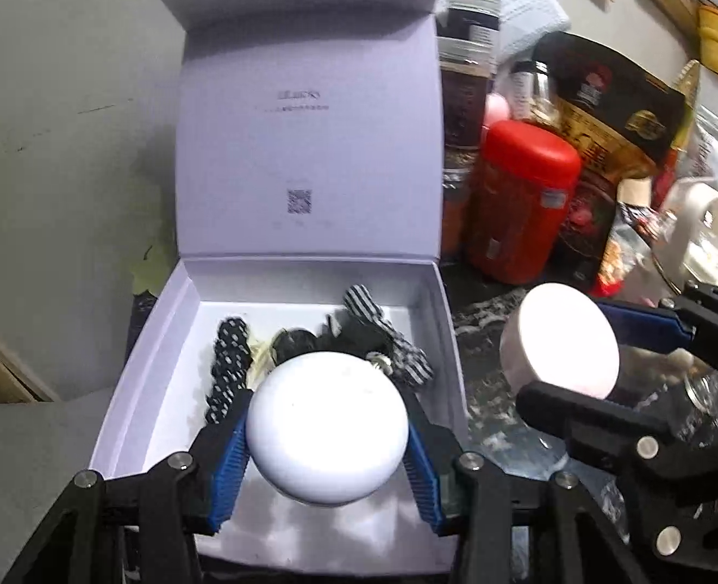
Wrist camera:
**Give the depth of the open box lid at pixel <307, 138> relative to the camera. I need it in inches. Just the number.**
9

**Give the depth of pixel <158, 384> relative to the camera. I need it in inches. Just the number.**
9

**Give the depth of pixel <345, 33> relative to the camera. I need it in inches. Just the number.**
9

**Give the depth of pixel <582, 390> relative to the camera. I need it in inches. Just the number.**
4

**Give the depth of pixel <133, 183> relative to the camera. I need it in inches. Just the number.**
13

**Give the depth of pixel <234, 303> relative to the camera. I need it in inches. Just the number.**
12

